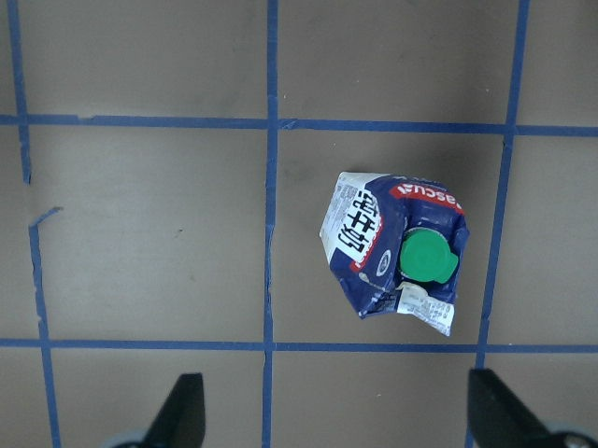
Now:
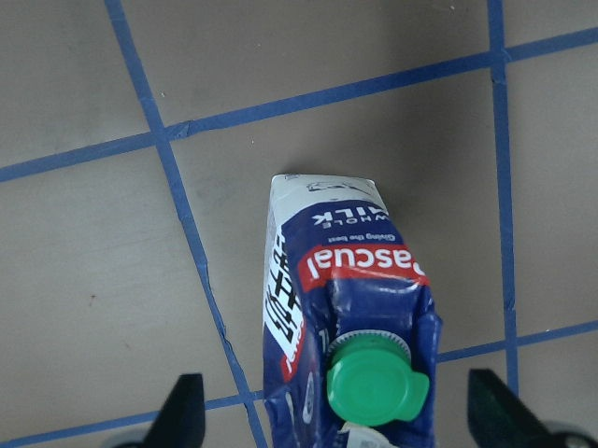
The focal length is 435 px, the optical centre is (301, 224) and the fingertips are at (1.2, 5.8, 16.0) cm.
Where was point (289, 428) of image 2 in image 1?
[362, 288]
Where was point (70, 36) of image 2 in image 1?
[237, 42]
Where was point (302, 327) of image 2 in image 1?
[378, 234]
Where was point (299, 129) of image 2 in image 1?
[367, 144]
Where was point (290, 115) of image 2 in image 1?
[364, 132]
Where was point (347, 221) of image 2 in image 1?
[416, 179]
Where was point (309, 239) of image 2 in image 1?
[395, 182]
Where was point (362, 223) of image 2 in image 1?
[426, 182]
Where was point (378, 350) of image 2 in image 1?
[434, 234]
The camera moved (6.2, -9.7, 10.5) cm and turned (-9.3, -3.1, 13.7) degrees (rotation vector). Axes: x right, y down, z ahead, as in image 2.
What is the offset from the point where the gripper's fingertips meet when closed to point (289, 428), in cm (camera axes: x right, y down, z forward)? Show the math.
Match in image 1: (362, 288)
Lens distortion: small
Without the rotation = (362, 288) rotated by (9.3, 3.1, -13.7) degrees = (391, 199)
Parallax in y = 199 - 428 = -229 px
Pixels from centre = 199 - 224 = -25 px
Depth = (focal length × move down - pixels from centre × move ahead) / parallax = (435 × (-9.7) - (-25) × 10.5) / (-229) = (-4219.5 - (-262.5)) / (-229) = -3957 / (-229) = 17.3 cm
Right of the camera = (x - centre x) × depth / focal length = (289 - 301) × 17.3 / 435 = -0.5 cm
Down from the camera = (y - centre y) × depth / focal length = (428 - 224) × 17.3 / 435 = 8.1 cm
From the fingertips = (right, down, depth) - fingertips = (-0.5, 8.1, 17.3) - (1.2, 5.8, 16.0) = (-1.7, 2.3, 1.3) cm
Between the fingers? no
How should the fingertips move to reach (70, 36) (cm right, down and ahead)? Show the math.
Match in image 1: (237, 42)
Lens distortion: small
Without the rotation = (237, 42) rotated by (9.3, 3.1, -13.7) degrees = (203, -25)
Parallax in x = 203 - 70 = 133 px
Pixels from centre = 203 - 301 = -98 px
Depth = (focal length × move right - pixels from centre × move ahead) / parallax = (435 × 6.2 - (-98) × 10.5) / 133 = (2697 - (-1029)) / 133 = 3726 / 133 = 28.0 cm
Right of the camera = (x - centre x) × depth / focal length = (70 - 301) × 28.0 / 435 = -14.9 cm
Down from the camera = (y - centre y) × depth / focal length = (36 - 224) × 28.0 / 435 = -12.1 cm
From the fingertips = (right, down, depth) - fingertips = (-14.9, -12.1, 28.0) - (1.2, 5.8, 16.0) = (-16.1, -17.9, 12.0) cm
Between the fingers? no
